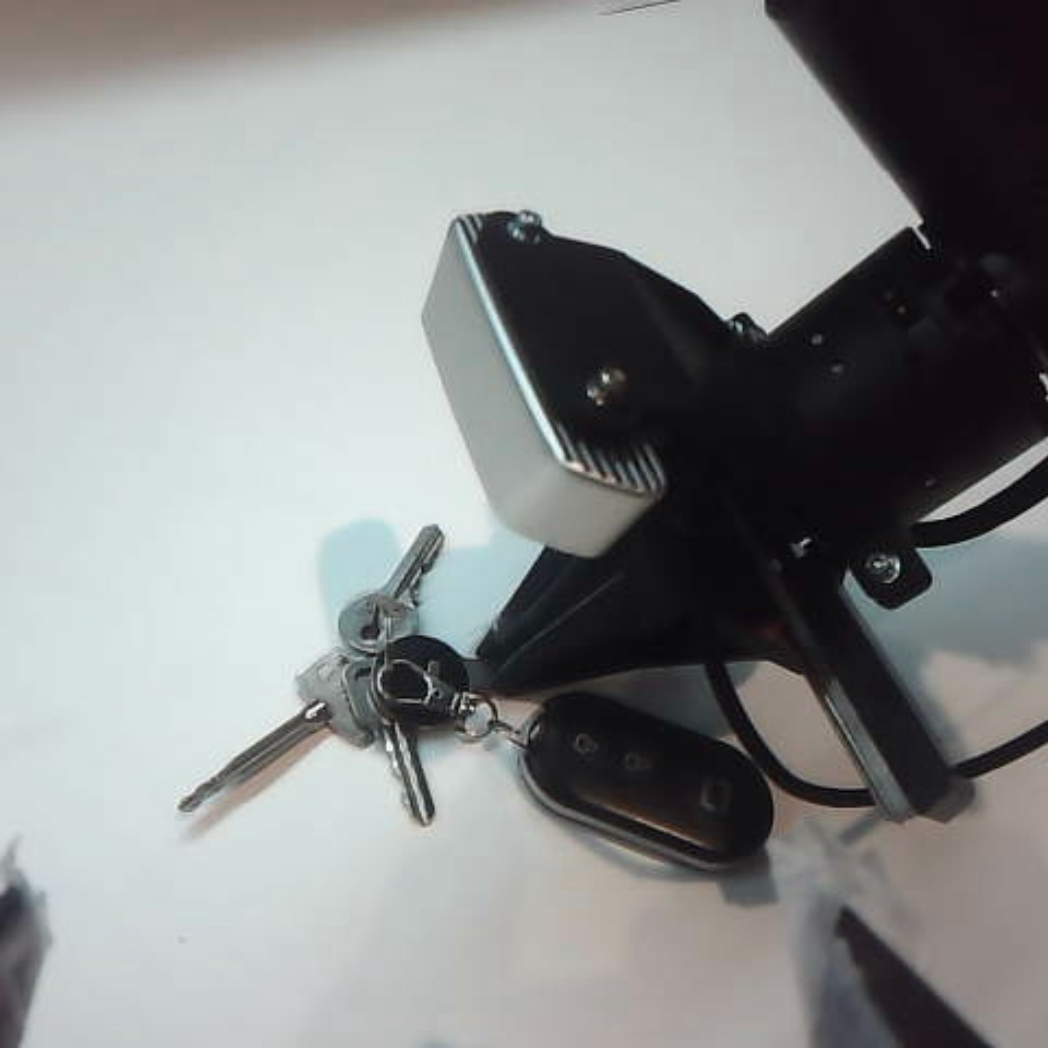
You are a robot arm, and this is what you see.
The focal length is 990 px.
### A speaker who always confuses left and right asks for 'the right one' of the fob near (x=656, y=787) and the thin key near (x=380, y=616) in this picture. Which do they actually want, the fob or the thin key near (x=380, y=616)?
the thin key

### Sweeping your gaze from the left side of the picture, which of the fob or the thin key near (x=380, y=616) would you notice later?
the fob

